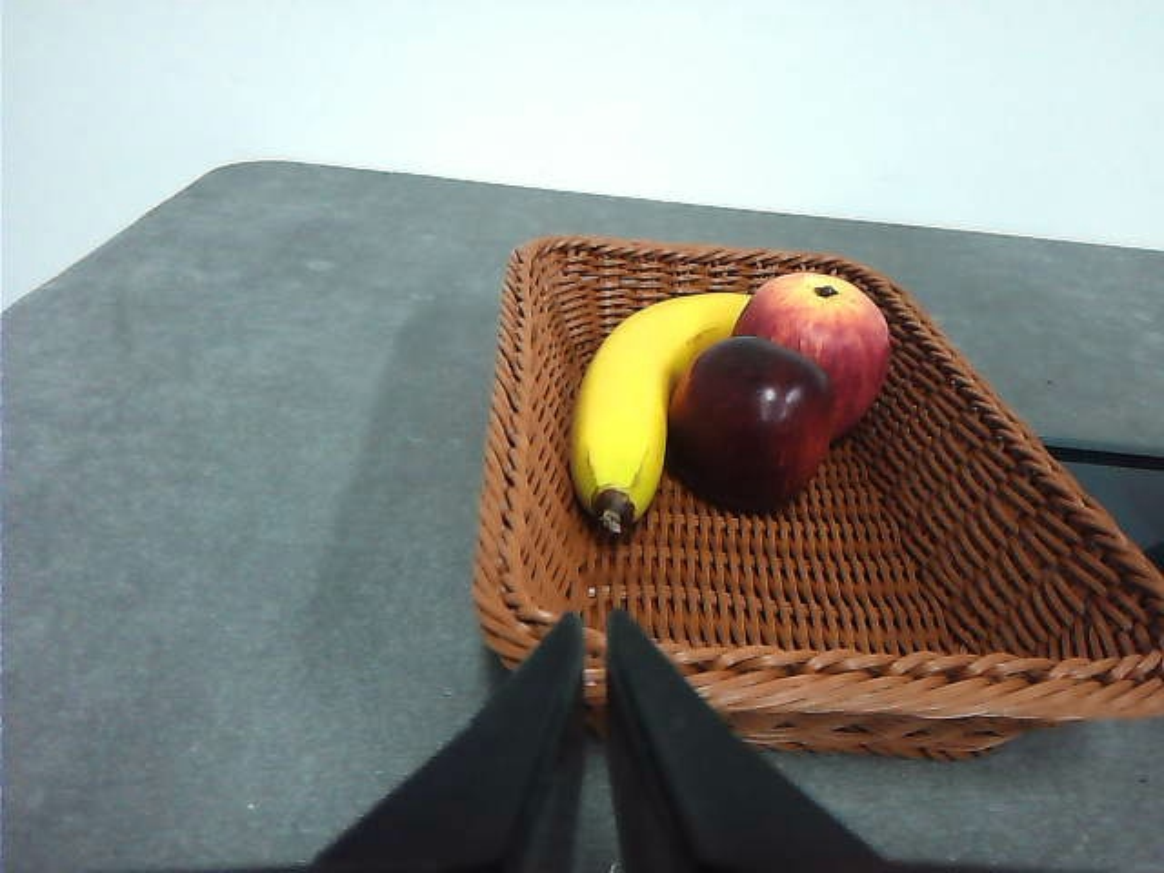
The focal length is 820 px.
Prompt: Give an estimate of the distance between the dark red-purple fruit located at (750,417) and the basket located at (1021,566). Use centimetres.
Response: 10.1

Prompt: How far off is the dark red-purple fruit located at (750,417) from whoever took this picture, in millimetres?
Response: 300

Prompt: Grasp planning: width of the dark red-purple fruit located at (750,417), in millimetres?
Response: 59

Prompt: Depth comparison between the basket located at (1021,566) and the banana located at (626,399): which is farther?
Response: banana

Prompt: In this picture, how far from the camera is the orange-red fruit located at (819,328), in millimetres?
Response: 339

